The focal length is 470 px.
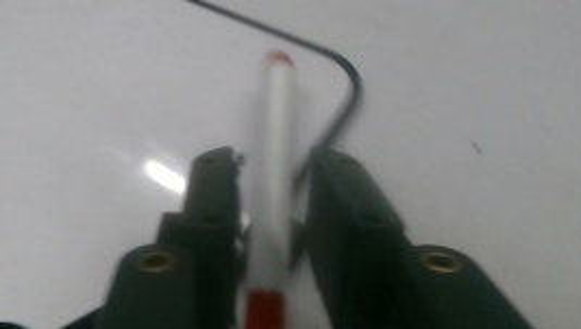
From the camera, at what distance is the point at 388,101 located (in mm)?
171

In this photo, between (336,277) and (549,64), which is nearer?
(336,277)

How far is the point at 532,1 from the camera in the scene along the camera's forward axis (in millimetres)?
208

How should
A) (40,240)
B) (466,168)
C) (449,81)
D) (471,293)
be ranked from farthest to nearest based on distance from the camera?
1. (449,81)
2. (466,168)
3. (40,240)
4. (471,293)

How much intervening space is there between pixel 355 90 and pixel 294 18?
1.89 inches

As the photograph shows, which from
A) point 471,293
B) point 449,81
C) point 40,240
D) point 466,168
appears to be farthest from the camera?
point 449,81

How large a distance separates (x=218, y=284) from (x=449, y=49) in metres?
0.146

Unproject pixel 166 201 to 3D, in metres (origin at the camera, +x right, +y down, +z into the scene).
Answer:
(-0.037, 0.011, 0.138)

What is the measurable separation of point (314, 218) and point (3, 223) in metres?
0.095

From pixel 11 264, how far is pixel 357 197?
0.099 metres

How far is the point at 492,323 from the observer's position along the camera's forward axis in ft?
0.201

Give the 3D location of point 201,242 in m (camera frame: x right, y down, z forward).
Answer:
(-0.015, 0.013, 0.077)

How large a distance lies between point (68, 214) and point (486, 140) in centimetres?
13.4

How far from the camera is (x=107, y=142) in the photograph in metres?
0.149

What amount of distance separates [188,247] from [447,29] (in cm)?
15.7

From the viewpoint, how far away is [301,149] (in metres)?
0.151

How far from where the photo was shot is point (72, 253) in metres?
0.126

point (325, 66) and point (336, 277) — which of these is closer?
point (336, 277)

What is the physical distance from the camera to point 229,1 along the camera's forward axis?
200 millimetres

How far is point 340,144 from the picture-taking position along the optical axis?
158mm

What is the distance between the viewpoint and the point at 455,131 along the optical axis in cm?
16.4

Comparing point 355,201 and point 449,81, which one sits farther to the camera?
point 449,81

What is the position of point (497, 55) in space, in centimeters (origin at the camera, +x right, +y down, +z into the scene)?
(7.6, -4.1, 18.7)
